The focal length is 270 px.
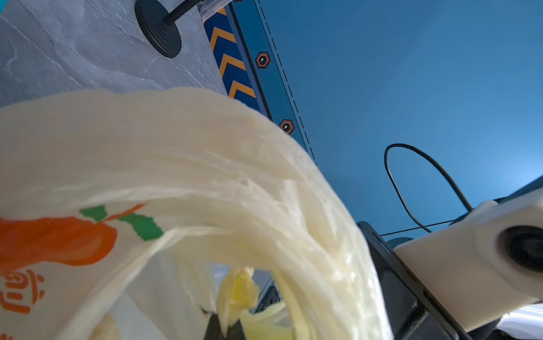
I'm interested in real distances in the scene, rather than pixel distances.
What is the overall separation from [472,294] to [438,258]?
0.020 meters

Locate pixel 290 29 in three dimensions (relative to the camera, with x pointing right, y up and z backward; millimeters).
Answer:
(45, 371, -794)

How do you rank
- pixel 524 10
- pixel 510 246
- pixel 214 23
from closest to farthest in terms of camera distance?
pixel 510 246 < pixel 524 10 < pixel 214 23

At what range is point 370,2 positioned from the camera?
732 mm

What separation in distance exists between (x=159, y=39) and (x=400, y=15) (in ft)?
1.888

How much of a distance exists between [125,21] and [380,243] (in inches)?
19.99

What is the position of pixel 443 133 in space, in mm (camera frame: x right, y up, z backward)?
(406, 82, -736)

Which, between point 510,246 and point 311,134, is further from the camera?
point 311,134

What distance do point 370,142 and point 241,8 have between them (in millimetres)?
529

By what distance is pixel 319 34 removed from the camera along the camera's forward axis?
776 mm

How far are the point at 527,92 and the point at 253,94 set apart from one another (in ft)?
2.053

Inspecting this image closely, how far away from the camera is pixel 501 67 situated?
68.9 cm

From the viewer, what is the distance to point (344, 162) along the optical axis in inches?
31.84

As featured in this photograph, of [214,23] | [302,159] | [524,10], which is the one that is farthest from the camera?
[214,23]

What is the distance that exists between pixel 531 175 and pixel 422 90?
0.283 m

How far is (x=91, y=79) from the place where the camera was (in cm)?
34.2

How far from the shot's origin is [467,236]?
0.497ft

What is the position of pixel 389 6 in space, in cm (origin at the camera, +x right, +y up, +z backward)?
(27.7, 37.1, -72.4)

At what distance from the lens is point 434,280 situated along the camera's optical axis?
0.173 m

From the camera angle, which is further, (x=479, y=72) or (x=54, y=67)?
(x=479, y=72)

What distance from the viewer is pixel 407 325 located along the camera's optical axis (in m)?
0.151

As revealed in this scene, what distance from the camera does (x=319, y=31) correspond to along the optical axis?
774 mm

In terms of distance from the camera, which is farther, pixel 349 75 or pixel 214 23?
pixel 214 23
